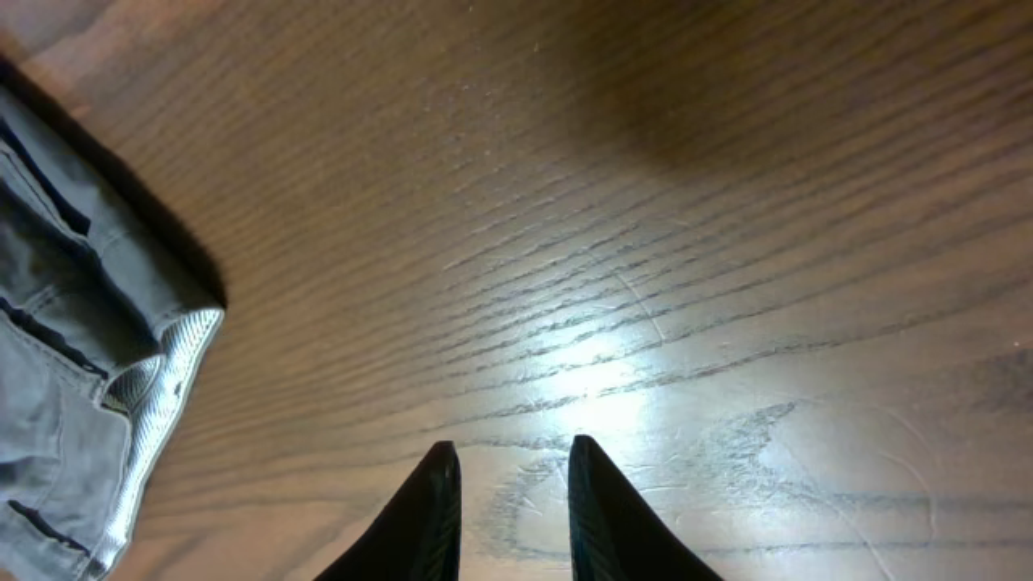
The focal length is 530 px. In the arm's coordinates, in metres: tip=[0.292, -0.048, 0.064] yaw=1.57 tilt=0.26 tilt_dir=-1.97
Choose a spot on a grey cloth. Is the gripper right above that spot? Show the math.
Grey cloth: pixel (108, 317)
Where the gripper would land: (571, 319)
Gap right in the picture ~ -0.179 m
Gap up in the picture ~ -0.013 m
Picture right, in the arm's axes = (cos(yaw), sin(yaw)) = (cos(1.57), sin(1.57)) = (0.001, 1.000)
Picture up, in the arm's axes = (-sin(yaw), cos(yaw)) = (-1.000, 0.001)
Move = gap right * picture right + gap up * picture up = -0.179 * (0.001, 1.000) + (-0.013) * (-1.000, 0.001) = (0.013, -0.179) m
Goal = tip + move = (0.292, -0.048) + (0.013, -0.179) = (0.305, -0.227) m
Distance to move = sqrt(0.013**2 + (-0.179)**2) = 0.179 m
Lined up (within 0.02 m)? 0.179 >= 0.02, so no
